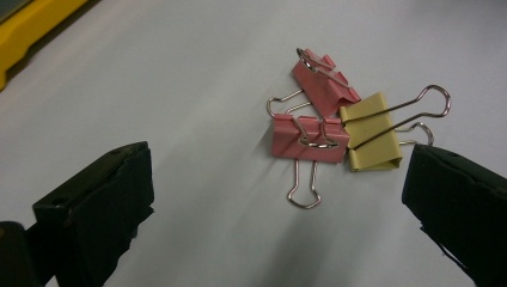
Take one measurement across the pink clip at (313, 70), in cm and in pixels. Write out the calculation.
Real size ≈ 4.7 cm
Edges: (297, 49), (340, 106)
Size in the image = √((340 - 297)² + (106 - 49)²) = 71 px
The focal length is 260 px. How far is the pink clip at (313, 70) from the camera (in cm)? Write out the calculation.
Distance from the camera = focal length × real size / size in the image = 260 × 4.7 / 71 = 17.2 cm
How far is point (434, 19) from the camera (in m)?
0.202
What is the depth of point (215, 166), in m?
0.158
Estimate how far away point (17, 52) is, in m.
0.181
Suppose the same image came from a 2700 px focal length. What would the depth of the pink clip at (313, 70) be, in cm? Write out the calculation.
Distance from the camera = focal length × real size / size in the image = 2700 × 4.7 / 71 = 178.7 cm
